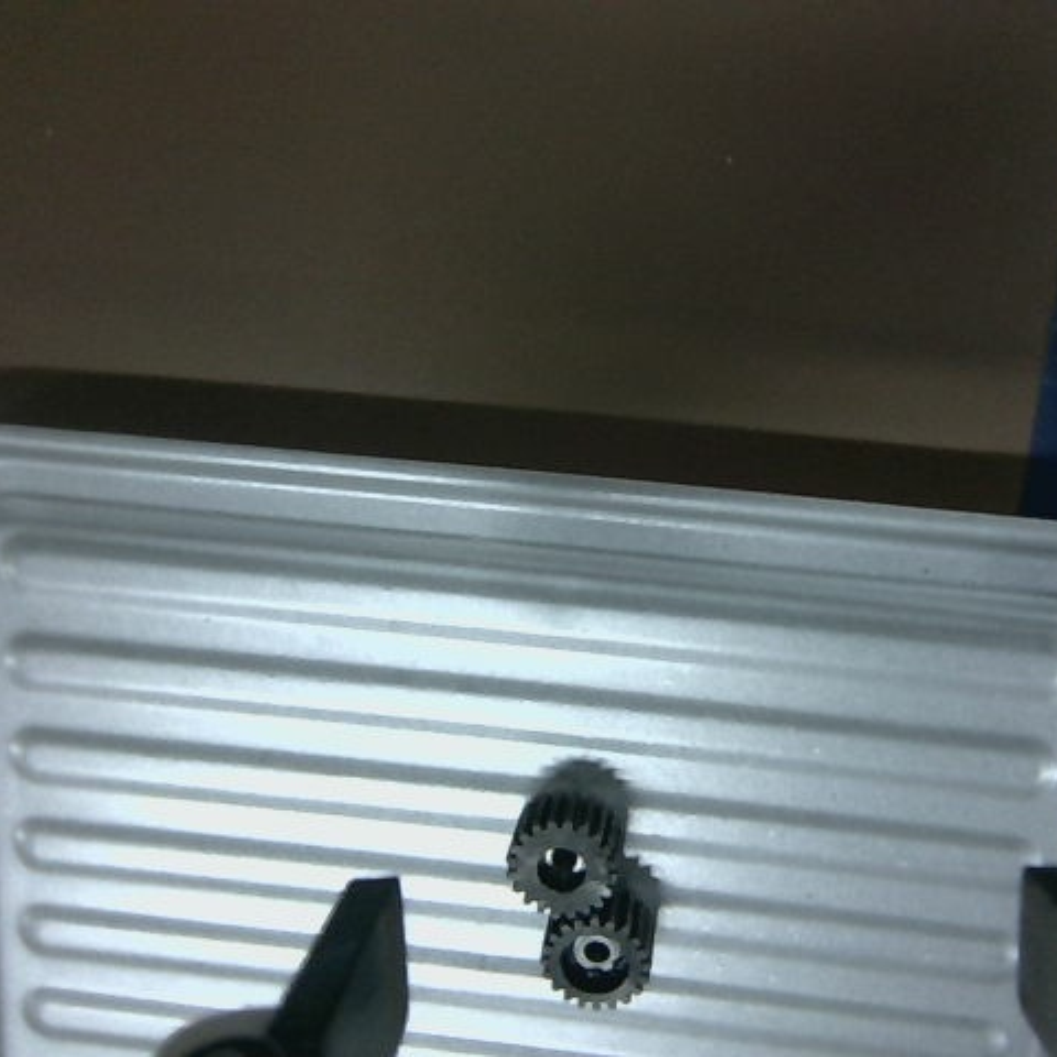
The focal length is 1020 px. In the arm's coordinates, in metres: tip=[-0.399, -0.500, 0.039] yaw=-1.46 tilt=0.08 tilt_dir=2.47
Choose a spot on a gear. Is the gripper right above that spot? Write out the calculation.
Gear: pixel (564, 853)
Where the gripper would land: (701, 786)
Gap right in the image ≈ -0.027 m
Gap up in the image ≈ -0.011 m
Image right, in the arm's axes = (cos(yaw), sin(yaw)) = (cos(-1.46), sin(-1.46)) = (0.111, -0.994)
Image up, in the arm's axes = (-sin(yaw), cos(yaw)) = (0.994, 0.111)
Move = gap right * image right + gap up * image up = -0.027 * (0.111, -0.994) + (-0.011) * (0.994, 0.111) = (-0.014, 0.026) m
New position = tip + move = (-0.399, -0.500) + (-0.014, 0.026) = (-0.413, -0.474) m
Length of the move = sqrt((-0.014)^2 + 0.026^2) = 0.030 m
Lined up (within 0.02 m)? 0.030 >= 0.02, so no
